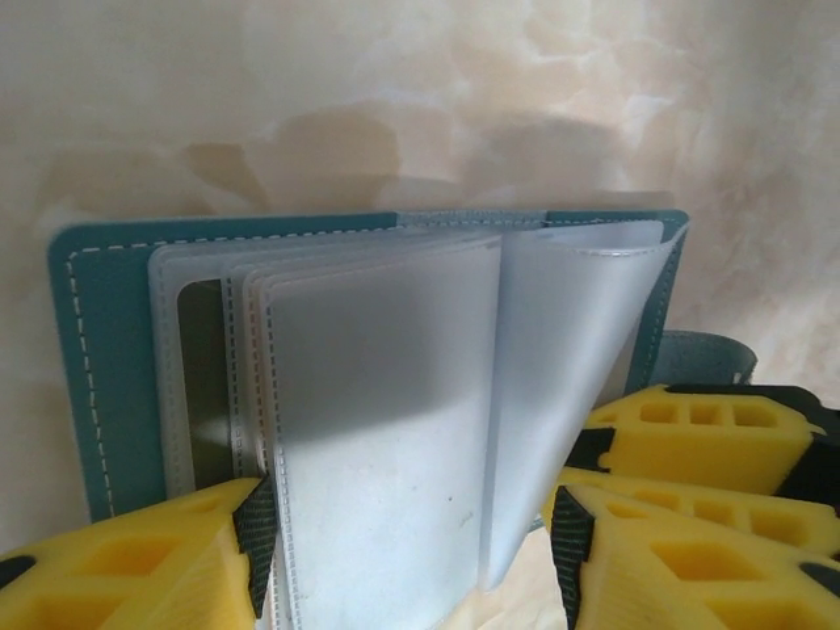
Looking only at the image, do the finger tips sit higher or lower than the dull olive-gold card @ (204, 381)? lower
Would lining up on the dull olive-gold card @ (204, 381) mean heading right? no
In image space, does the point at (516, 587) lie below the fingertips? yes
